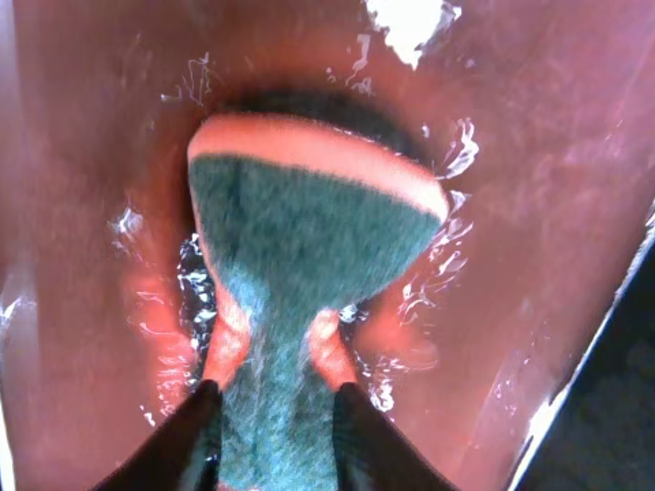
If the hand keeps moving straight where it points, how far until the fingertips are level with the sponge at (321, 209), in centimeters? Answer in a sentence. Projected onto the approach axis, the distance from the fingertips to the sponge at (321, 209) comes to 0.8 cm.
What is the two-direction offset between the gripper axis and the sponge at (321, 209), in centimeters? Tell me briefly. Go 0.9 cm right and 4.2 cm up.
